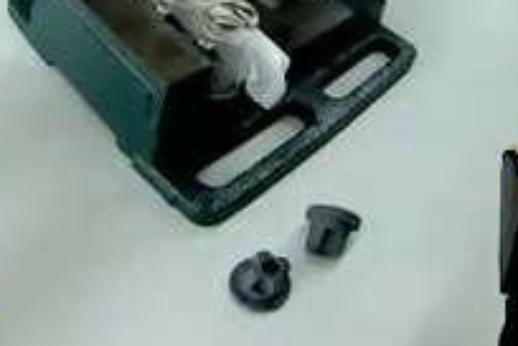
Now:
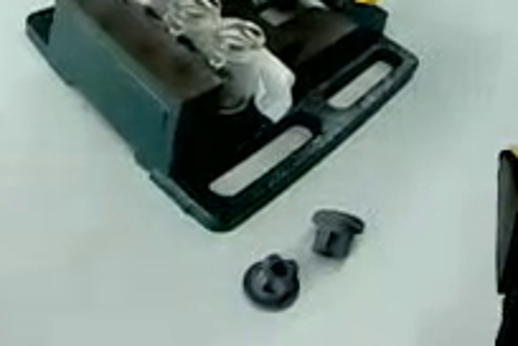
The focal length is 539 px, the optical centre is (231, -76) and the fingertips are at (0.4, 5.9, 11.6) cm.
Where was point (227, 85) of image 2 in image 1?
[217, 68]
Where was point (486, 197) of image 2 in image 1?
[487, 196]
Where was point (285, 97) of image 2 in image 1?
[278, 84]
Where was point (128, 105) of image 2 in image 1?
[111, 87]
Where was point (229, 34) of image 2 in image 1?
[220, 13]
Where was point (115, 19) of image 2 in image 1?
out of view
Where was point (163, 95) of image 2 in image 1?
[149, 77]
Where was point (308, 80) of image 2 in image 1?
[302, 67]
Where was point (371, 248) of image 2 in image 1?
[367, 247]
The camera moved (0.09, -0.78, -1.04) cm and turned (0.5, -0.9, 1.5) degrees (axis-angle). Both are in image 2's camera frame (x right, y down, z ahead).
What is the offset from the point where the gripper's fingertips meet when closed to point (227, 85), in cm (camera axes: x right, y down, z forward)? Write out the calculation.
Match in image 1: (217, 68)
Lens distortion: too large to triangulate
Depth by eye ≈ 18.4 cm
Right of the camera = (x - centre x) * depth / focal length = (227 - 231) * 18.4 / 539 = -0.1 cm
Down from the camera = (y - centre y) * depth / focal length = (85 - (-76)) * 18.4 / 539 = 5.5 cm
Offset = (right, down, depth) - fingertips = (-0.1, 5.5, 18.4) - (0.4, 5.9, 11.6) = (-0.5, -0.4, 6.8) cm
Would the fingertips close on that exact spot? no
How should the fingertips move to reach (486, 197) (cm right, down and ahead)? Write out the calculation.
Match in image 1: (487, 196)
Lens distortion: too large to triangulate
Depth by eye ≈ 19.3 cm
Right of the camera ≈ 11.0 cm
Down from the camera ≈ 11.8 cm
Offset = (right, down, depth) - fingertips = (11.0, 11.8, 19.3) - (0.4, 5.9, 11.6) = (10.6, 5.9, 7.7) cm
Would the fingertips close on that exact spot? no
